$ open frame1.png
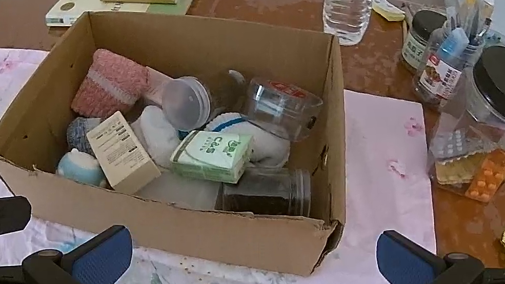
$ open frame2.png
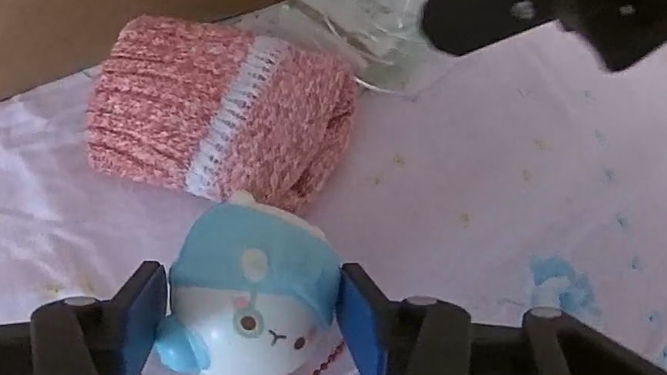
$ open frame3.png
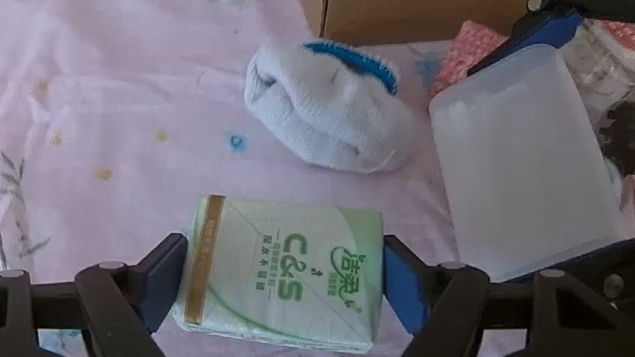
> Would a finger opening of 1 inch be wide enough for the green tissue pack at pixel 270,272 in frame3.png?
no
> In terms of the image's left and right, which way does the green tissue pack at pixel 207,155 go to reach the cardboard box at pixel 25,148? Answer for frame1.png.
left
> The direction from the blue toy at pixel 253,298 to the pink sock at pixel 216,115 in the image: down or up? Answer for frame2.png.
up
